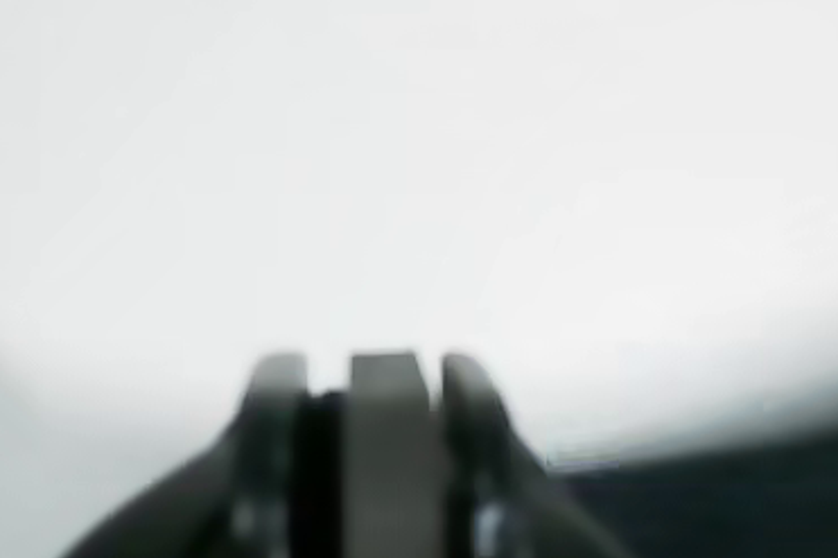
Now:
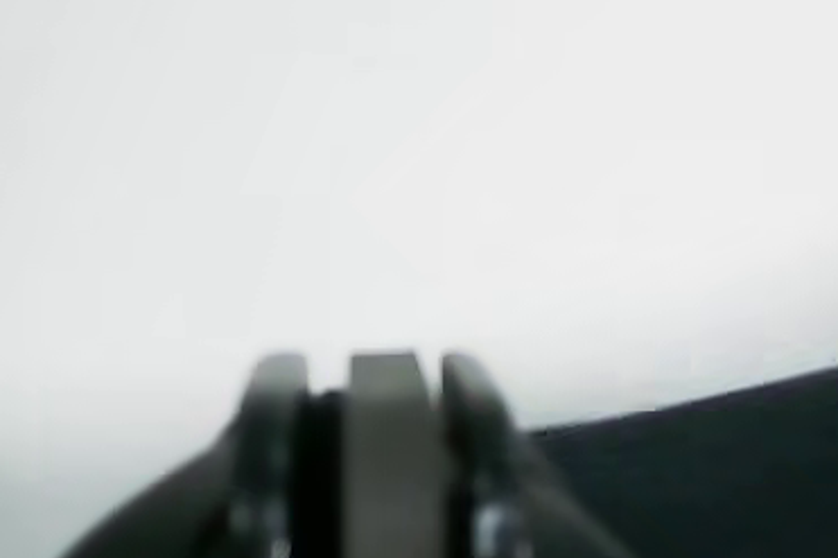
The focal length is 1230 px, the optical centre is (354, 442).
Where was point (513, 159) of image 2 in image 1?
[545, 376]
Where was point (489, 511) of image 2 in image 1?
on the gripper
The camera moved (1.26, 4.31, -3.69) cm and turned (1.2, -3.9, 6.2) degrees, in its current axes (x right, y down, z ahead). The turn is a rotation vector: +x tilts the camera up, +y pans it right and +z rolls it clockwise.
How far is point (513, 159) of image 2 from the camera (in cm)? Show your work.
Same point in image 1: (545, 376)
Lens distortion: small
Corrected for the turn = (545, 376) rotated by (-1.2, 3.9, -6.2) degrees = (624, 376)
Shift in y = 376 - 159 = 217 px
Pixels from centre = 376 - 442 = -66 px
Depth = (focal length * move down - pixels from centre * move ahead) / shift = (1230 * 4.31 - (-66) * (-3.69)) / 217 = (5301.3 - 243.54) / 217 = 5057.76 / 217 = 23.3 cm
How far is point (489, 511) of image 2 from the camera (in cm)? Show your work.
Same point in image 1: it moves with the camera, so can't triangulate
Depth ~ 9.7 cm
